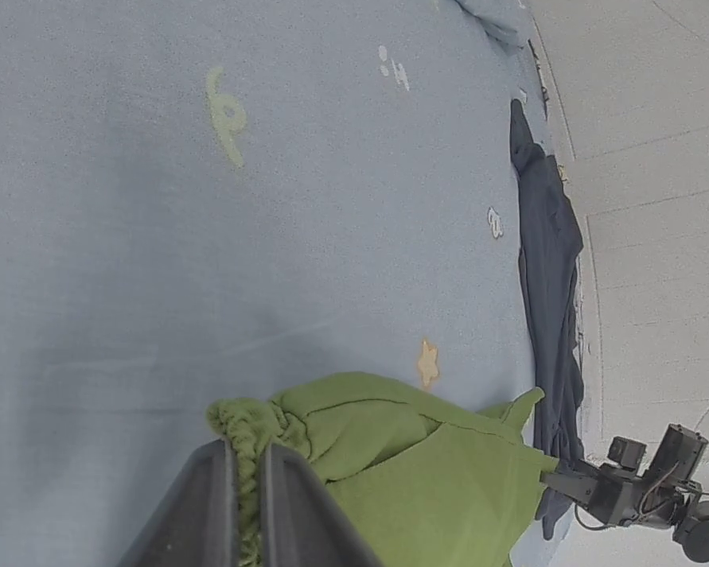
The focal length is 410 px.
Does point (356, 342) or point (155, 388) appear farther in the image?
point (356, 342)

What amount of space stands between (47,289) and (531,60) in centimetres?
110.5

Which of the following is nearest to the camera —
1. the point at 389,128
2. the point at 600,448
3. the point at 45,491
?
the point at 45,491

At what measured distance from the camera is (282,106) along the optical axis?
0.700 feet

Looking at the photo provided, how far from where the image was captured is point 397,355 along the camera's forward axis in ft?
0.925

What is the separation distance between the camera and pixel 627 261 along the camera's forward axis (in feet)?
2.821

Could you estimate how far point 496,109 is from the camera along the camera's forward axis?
1.870 feet

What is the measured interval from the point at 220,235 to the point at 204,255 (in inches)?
0.50

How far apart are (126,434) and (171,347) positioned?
0.124 feet

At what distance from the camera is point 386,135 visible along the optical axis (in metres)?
0.302

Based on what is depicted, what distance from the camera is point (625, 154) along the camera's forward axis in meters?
0.856

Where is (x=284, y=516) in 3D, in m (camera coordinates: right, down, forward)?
(-0.011, 0.044, 0.072)

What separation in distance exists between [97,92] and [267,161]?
0.091m

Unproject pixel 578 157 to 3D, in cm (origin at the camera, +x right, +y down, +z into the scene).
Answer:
(54.1, -27.9, 92.5)

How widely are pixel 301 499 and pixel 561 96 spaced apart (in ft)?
3.702

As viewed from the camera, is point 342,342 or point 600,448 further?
point 600,448

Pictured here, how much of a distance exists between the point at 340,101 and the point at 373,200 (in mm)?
69

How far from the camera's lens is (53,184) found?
11.4cm

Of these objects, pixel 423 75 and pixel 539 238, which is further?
pixel 539 238

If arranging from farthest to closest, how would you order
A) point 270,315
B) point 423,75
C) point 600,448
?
point 600,448 > point 423,75 > point 270,315

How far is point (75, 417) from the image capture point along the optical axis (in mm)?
117

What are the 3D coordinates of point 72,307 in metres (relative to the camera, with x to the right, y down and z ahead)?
(-0.094, 0.010, 0.119)

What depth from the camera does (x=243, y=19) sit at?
0.195 meters
